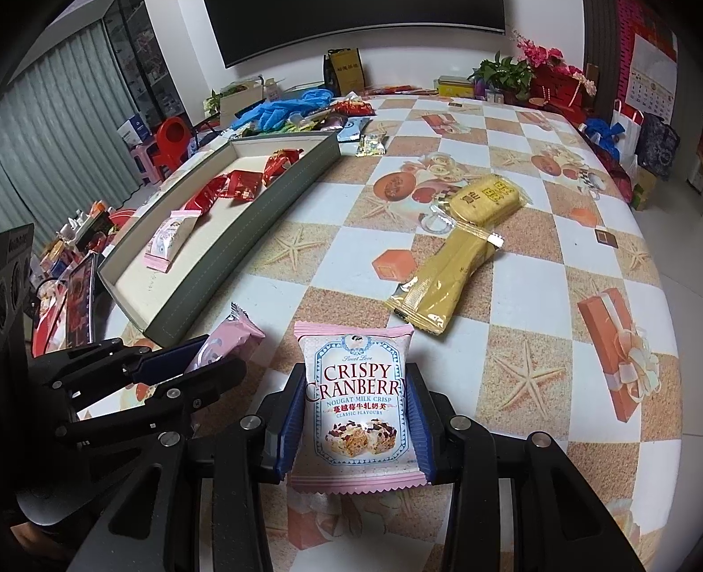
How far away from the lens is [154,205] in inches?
11.71

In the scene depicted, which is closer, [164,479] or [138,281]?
[164,479]

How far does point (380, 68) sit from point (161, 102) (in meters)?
2.129

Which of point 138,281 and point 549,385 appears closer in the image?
point 549,385

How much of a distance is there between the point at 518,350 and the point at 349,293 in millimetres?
116

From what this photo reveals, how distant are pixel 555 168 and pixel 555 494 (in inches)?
13.66

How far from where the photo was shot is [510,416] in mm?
118

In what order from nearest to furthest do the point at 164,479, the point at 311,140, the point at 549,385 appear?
the point at 164,479 → the point at 549,385 → the point at 311,140

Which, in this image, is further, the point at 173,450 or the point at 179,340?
the point at 179,340

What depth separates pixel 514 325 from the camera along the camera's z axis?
0.150 meters

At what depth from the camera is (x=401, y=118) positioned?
1.232 feet

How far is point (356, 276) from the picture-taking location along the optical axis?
0.642 ft

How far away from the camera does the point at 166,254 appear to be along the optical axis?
24.3 centimetres

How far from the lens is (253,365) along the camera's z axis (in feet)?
0.546

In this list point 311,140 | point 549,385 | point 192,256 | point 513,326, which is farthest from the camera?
point 311,140

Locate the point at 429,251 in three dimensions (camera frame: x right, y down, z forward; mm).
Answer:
(57, -26, 196)

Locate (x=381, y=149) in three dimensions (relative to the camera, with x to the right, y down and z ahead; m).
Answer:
(0.036, -0.166, 0.305)

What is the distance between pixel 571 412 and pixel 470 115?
0.441 metres

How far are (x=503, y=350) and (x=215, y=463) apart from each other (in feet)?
0.504

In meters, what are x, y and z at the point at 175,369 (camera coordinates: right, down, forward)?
(-0.103, 0.047, 0.132)

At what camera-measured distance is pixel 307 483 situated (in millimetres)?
84

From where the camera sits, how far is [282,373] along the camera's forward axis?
160 millimetres

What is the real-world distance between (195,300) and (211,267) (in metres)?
0.030
